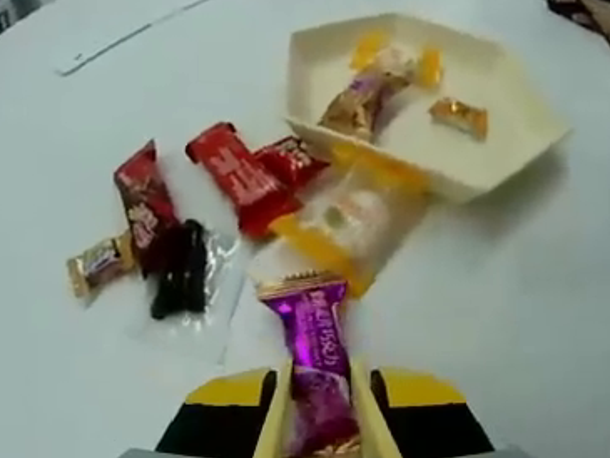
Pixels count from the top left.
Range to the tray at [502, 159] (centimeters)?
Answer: 20.8 centimeters
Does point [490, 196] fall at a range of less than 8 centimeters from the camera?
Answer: No
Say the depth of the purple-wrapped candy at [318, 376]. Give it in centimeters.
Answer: 12.8 centimeters
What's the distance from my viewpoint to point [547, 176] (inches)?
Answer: 8.1 inches
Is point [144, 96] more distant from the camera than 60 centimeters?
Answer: No
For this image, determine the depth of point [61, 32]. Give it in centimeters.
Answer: 41.4 centimeters
